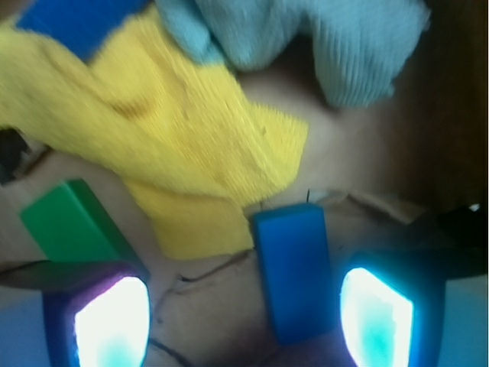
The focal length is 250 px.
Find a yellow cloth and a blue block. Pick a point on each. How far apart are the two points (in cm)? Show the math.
Yellow cloth: pixel (197, 152), depth ≈ 11.5 cm
Blue block: pixel (291, 241), depth ≈ 10.7 cm
Gap across the image ≈ 5.6 cm
Depth gap = 11.5 − 10.7 = 0.8 cm
Total distance = √(gap across the image² + depth gap²) = √(5.6² + 0.8²) = 5.7 cm
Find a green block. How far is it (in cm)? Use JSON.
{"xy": [69, 222], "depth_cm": 10.9}
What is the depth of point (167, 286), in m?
0.128
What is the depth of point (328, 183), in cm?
12.6
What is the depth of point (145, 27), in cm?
9.9
